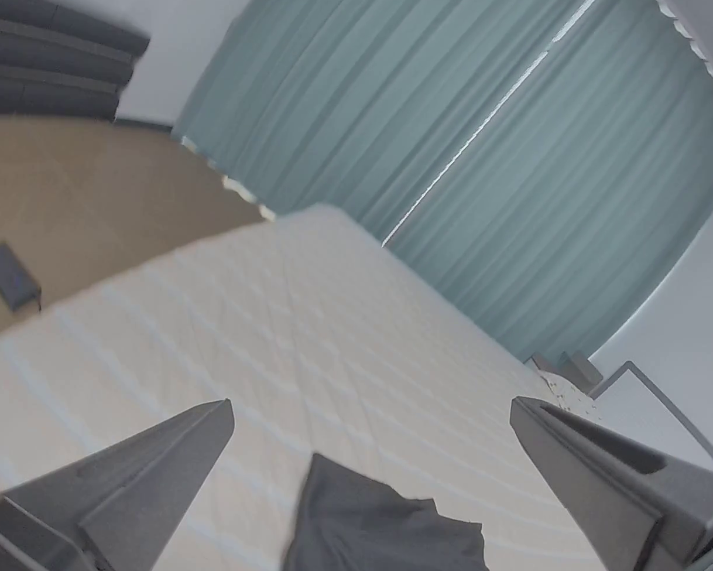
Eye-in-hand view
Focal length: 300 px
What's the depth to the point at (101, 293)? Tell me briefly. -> Depth: 32 cm.
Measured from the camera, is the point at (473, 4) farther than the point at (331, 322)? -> Yes
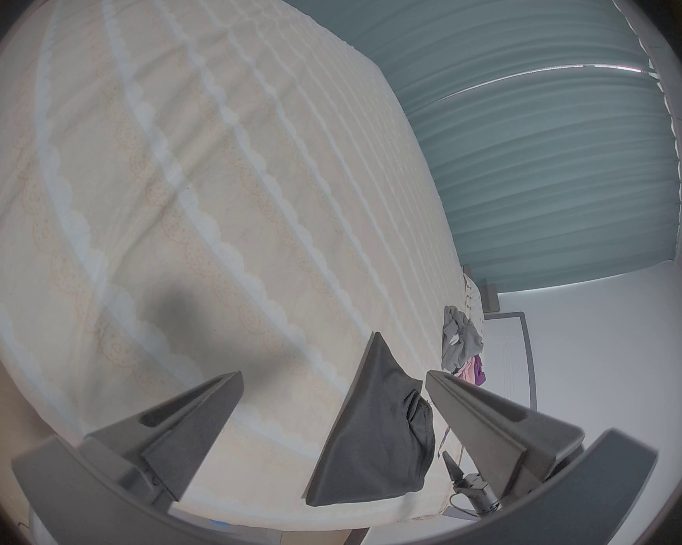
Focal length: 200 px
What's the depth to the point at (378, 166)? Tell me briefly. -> Depth: 39 cm.
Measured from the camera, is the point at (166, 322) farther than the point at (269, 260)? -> No
